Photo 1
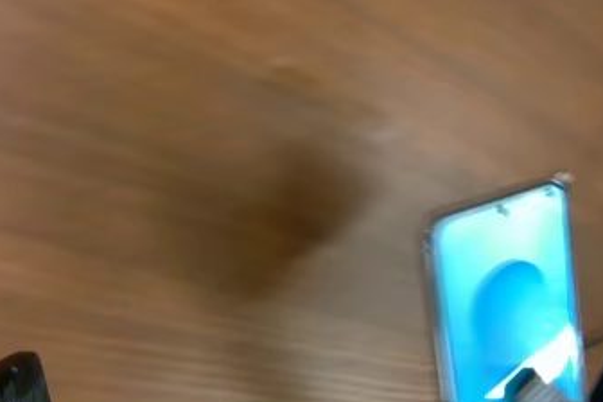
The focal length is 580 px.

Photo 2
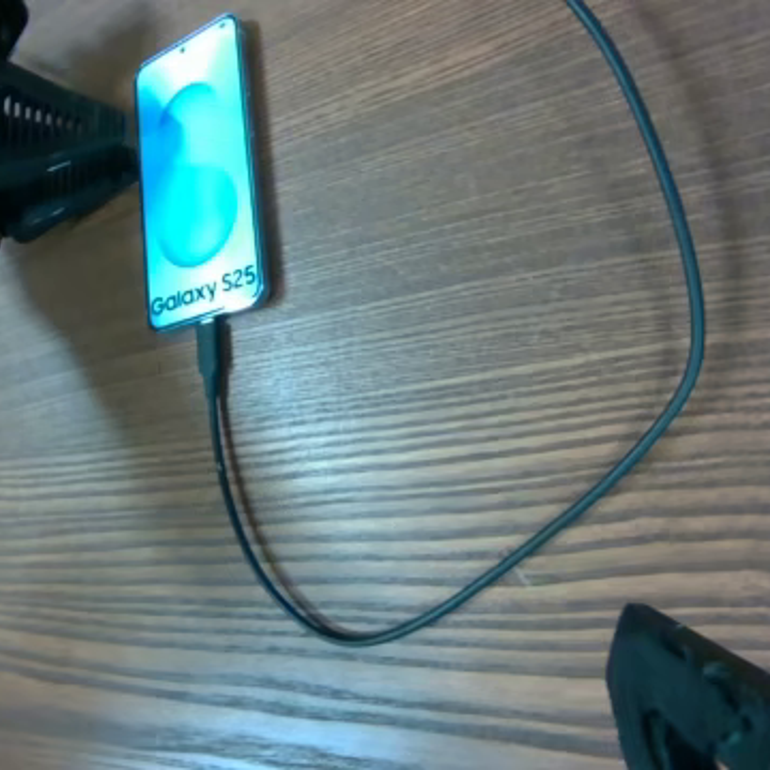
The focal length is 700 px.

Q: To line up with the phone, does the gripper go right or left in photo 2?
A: left
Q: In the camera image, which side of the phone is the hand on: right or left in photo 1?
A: left
